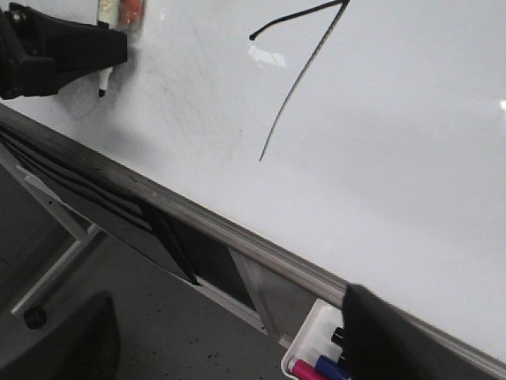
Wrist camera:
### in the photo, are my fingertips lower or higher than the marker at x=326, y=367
In the photo, the fingertips appear higher than the marker at x=326, y=367.

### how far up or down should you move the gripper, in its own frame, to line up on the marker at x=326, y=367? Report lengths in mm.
Move the gripper 210 mm down.

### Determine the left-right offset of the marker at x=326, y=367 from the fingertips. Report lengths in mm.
My estimate is 94 mm to the right.

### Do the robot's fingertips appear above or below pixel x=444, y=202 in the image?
In the image, the robot's fingertips are below pixel x=444, y=202.

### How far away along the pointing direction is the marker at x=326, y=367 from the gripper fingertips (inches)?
Roughly 8.7 in ahead of the tips.

